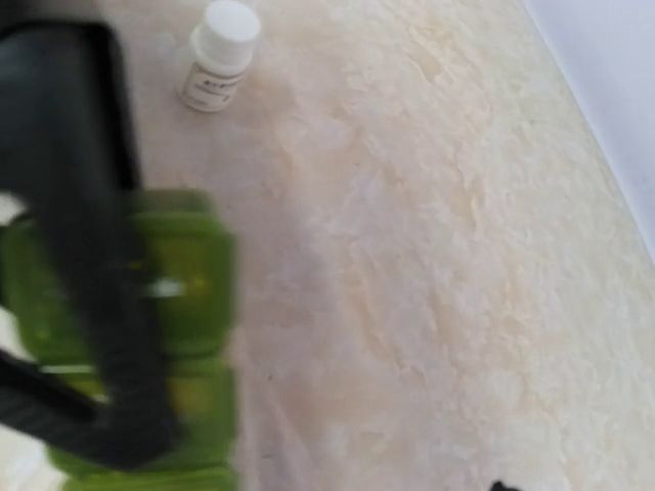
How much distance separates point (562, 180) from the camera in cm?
41.7

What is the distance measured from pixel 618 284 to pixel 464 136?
18.5 centimetres

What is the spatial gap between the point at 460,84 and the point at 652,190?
232 mm

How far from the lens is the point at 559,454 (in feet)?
1.015

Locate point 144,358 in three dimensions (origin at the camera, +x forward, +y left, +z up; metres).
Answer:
(0.083, 0.029, -0.019)

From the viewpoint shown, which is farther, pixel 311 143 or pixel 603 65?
pixel 603 65

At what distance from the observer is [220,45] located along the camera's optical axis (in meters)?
0.240

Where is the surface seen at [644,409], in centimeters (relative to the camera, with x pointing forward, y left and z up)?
(36.5, -25.6, -13.0)

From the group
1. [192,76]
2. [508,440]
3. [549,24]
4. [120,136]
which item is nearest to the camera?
[120,136]

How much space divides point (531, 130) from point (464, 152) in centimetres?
9.7

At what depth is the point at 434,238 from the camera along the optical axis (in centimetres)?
32.6

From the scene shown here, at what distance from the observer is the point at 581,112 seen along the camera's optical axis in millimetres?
481

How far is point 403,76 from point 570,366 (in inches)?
9.50

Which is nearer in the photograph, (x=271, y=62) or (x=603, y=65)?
(x=271, y=62)

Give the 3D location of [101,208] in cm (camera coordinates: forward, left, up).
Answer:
(6.8, 3.0, 0.5)

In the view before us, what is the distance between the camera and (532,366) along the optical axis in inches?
12.81

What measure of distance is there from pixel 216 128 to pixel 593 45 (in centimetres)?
41.0

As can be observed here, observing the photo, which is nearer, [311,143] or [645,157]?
[311,143]

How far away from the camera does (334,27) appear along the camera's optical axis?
0.360 metres

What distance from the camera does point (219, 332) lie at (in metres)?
0.095

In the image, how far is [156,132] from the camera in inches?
10.52

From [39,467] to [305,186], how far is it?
0.196 metres

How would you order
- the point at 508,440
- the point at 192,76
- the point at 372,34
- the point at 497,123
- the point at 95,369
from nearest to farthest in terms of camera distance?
the point at 95,369 < the point at 192,76 < the point at 508,440 < the point at 372,34 < the point at 497,123
